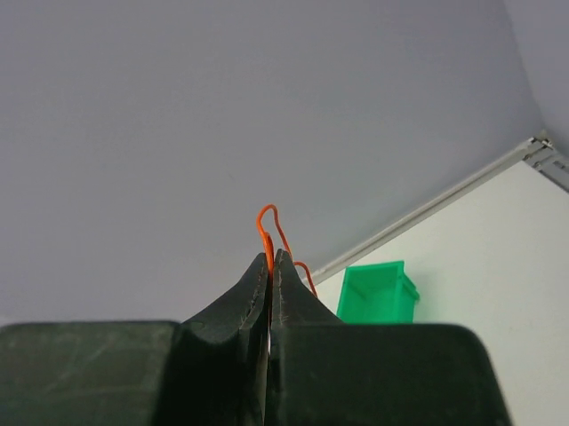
How far are the spot at (49, 131) and the spot at (276, 111) from each other (centimetres)? -> 37.9 cm
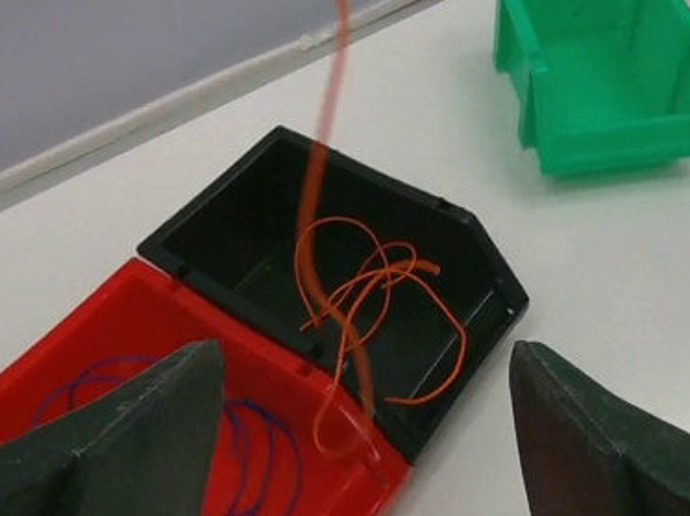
How far are the spot at (411, 235) and the spot at (406, 365) from each other (centimetres)? -> 7.5 cm
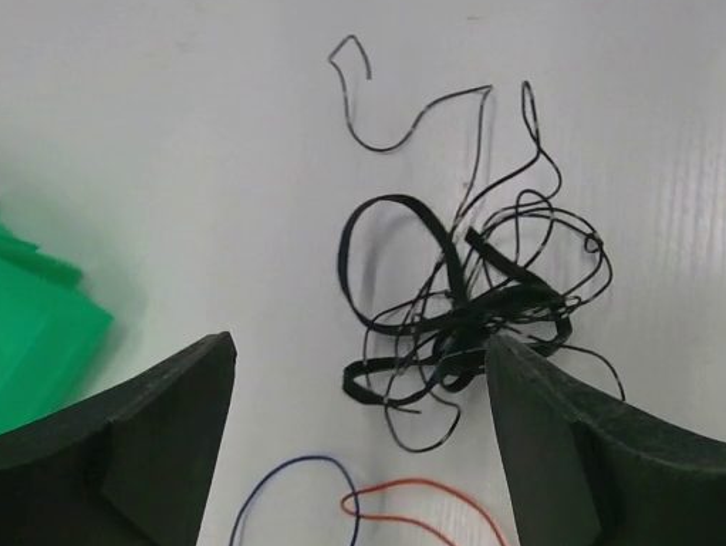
How far are the spot at (569, 307) and the spot at (333, 259) from each other (centimetres)? -> 11.4 cm
